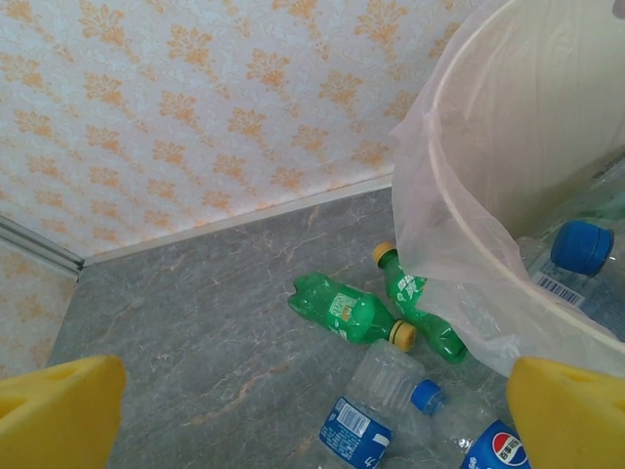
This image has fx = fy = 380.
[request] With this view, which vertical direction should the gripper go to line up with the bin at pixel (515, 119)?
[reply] up
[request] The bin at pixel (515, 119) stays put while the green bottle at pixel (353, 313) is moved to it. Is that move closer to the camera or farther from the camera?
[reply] closer
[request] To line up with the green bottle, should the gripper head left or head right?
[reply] right
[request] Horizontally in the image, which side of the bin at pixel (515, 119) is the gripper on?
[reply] left
